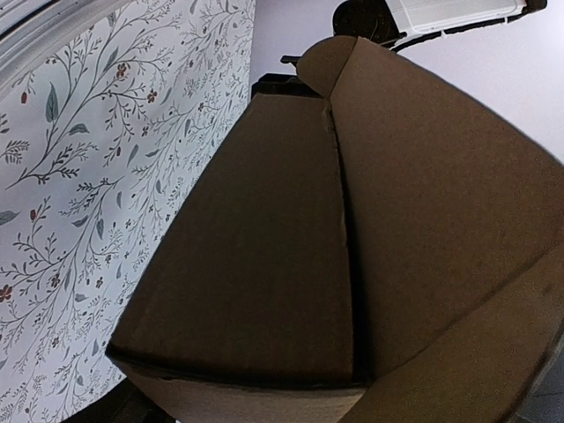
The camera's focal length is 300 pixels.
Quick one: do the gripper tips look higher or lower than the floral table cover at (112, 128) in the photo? Lower
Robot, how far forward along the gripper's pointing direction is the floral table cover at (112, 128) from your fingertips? 23.2 cm
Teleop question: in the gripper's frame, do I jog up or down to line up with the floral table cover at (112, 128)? Up
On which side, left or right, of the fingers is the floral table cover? Left
